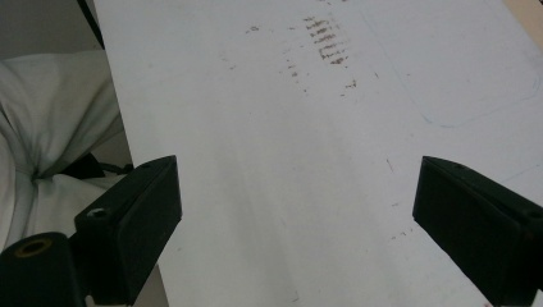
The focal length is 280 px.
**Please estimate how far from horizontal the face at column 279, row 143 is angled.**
0°

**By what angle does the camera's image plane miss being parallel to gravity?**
71°

